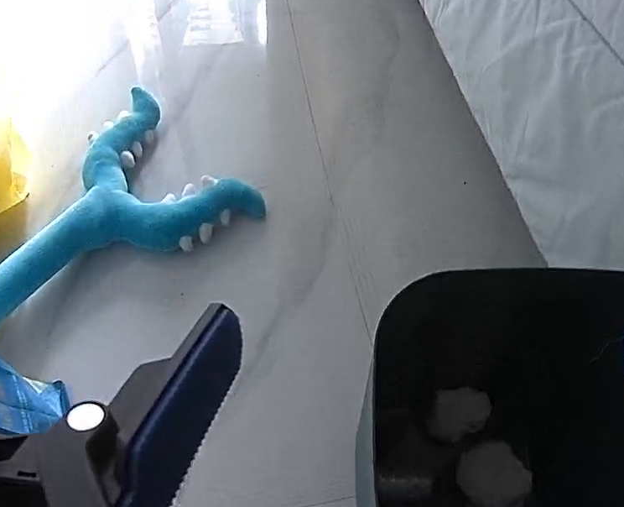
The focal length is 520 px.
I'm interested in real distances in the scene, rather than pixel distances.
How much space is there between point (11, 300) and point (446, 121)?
0.66 metres

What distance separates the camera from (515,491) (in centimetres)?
44.7

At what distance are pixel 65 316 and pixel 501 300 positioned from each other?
0.49 m

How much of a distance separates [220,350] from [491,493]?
446mm

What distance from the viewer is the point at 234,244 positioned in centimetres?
63.3

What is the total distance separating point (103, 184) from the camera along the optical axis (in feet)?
2.01

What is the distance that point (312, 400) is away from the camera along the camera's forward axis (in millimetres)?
540

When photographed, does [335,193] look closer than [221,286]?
No

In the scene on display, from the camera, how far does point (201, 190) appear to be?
630 millimetres

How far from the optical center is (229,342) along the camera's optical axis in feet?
0.37

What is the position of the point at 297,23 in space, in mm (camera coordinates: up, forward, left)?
(406, 865, 39)

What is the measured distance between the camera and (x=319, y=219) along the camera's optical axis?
657mm

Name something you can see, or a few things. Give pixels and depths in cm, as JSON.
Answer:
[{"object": "bright blue plush toy", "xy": [132, 212], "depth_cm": 59.4}, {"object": "pale grey quilted bed cover", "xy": [601, 33], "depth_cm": 30.8}]

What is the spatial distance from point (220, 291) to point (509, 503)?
1.276ft

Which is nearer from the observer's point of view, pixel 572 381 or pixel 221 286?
pixel 572 381

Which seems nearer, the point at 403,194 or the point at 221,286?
the point at 221,286

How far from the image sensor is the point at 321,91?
77.7 cm

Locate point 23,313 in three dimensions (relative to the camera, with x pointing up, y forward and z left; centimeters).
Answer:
(-8.6, 56.6, 36.1)
